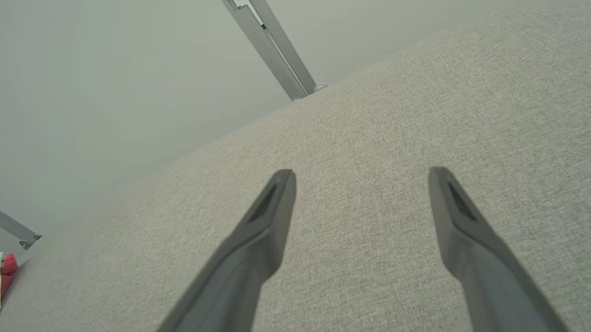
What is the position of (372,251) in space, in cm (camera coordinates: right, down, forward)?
(5.0, 5.6, 21.3)

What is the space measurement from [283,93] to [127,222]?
1.511 feet

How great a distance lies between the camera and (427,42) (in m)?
0.395

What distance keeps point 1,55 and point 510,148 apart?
1006 millimetres

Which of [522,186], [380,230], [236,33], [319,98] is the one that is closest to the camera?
[522,186]

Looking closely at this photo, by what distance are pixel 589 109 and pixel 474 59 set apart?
12.7 cm

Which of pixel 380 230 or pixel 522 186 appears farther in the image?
pixel 380 230

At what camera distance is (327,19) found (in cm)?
69.0

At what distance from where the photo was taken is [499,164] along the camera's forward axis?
0.203 meters

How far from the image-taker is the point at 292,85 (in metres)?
0.793

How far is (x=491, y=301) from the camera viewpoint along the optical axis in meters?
0.064

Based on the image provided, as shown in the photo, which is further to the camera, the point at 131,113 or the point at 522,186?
the point at 131,113

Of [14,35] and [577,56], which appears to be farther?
[14,35]

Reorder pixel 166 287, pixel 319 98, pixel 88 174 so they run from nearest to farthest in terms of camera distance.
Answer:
pixel 166 287 → pixel 319 98 → pixel 88 174

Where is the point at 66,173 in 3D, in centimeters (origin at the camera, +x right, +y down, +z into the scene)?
(-62.0, 1.9, 100.7)

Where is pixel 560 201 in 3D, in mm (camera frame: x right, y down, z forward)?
(148, 21, 166)

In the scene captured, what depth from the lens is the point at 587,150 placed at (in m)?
0.176

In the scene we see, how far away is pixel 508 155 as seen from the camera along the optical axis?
0.204 meters

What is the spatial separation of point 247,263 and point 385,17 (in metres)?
0.712

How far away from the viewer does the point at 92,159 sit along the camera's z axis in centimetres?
97.0

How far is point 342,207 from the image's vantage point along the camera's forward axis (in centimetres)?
25.5

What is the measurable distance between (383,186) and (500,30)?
0.229m

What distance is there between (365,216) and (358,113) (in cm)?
13.5
